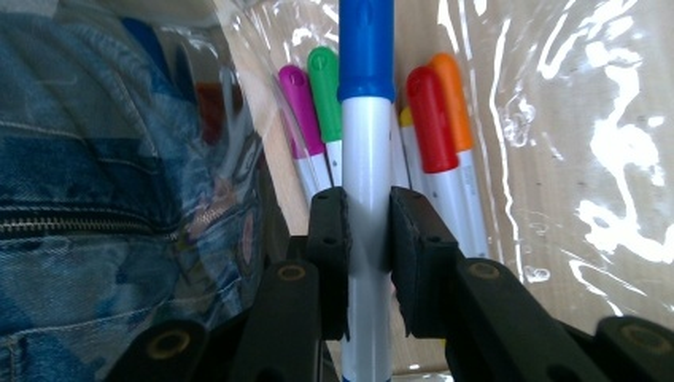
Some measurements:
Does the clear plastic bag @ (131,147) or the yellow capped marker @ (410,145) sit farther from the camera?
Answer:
the clear plastic bag
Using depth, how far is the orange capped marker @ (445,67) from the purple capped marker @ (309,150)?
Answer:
7.7 cm
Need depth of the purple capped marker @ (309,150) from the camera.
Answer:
18.0 cm
